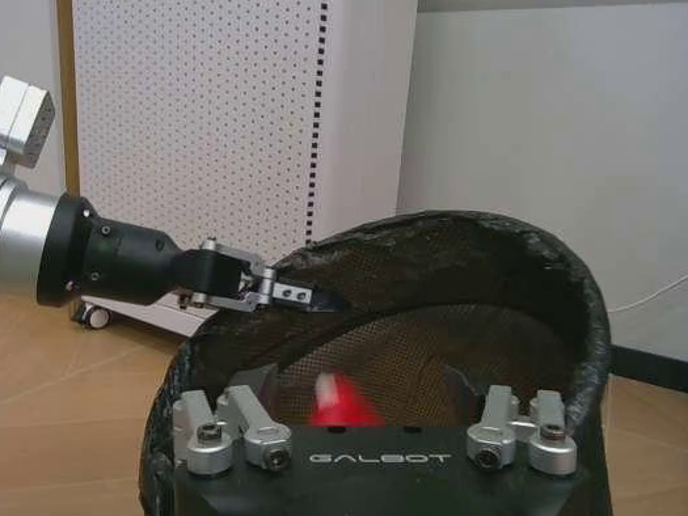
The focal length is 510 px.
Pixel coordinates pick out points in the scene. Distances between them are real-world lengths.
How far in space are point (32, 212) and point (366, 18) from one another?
58.2 centimetres

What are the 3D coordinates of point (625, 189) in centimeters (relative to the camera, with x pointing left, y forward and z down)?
(-53.0, 96.9, -12.9)

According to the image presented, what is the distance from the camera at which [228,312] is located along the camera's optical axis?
350 millimetres

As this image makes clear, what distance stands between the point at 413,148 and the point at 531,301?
89.5 cm

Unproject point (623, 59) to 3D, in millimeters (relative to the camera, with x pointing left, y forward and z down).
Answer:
(-505, 934, -360)

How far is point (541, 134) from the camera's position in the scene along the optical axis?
1.020m

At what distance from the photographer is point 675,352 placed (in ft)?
3.209

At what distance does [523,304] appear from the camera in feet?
1.000

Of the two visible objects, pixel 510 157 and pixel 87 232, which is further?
pixel 510 157

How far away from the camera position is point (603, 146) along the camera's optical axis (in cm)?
97.4

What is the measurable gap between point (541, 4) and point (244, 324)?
3.055ft

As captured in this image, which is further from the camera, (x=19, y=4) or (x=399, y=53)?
(x=19, y=4)

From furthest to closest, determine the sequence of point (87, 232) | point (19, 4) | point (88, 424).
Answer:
point (19, 4), point (88, 424), point (87, 232)

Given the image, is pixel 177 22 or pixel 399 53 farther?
pixel 399 53

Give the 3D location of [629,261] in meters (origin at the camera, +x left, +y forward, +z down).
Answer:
(-0.548, 0.988, 0.007)

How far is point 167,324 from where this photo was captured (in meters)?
0.919

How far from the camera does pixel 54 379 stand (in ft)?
2.730

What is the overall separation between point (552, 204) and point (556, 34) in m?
0.323

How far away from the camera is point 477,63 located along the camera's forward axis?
105.2 centimetres

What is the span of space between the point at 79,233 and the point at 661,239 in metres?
0.997

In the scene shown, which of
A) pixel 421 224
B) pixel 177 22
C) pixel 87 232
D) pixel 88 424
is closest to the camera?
pixel 87 232

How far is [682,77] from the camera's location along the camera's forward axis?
35.39 inches

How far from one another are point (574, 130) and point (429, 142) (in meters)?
0.292
